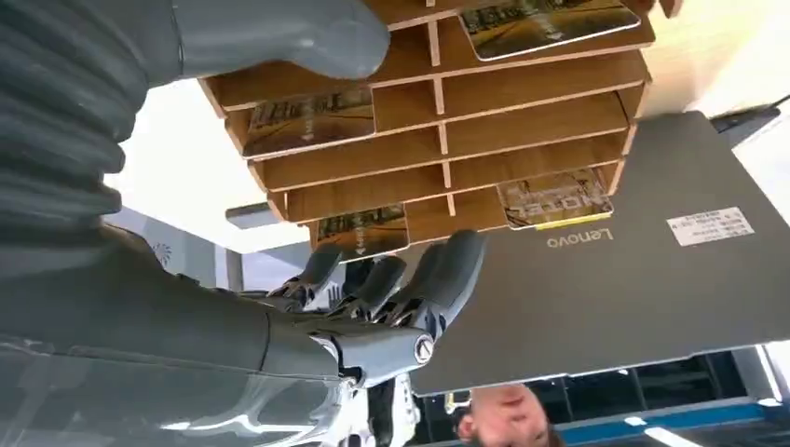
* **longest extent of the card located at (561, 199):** 2.1 in
